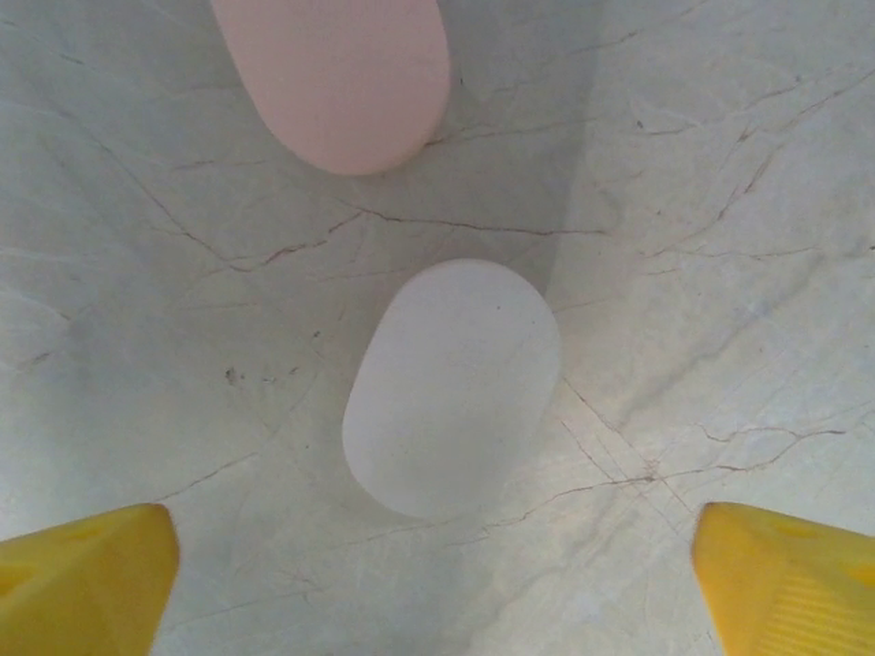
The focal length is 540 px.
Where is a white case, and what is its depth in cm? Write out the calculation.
Location: (451, 390)
Edge pixels: (392, 509), (511, 270)
Span in the image = sqrt((511 - 392)**2 + (509 - 270)**2) = 267 px
Real span ~ 6.3 cm
Distance = focal length * real span / span in the image = 540 * 6.3 / 267 = 12.7 cm
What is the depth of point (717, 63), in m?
0.122
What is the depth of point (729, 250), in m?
0.131
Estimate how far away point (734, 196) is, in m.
0.129
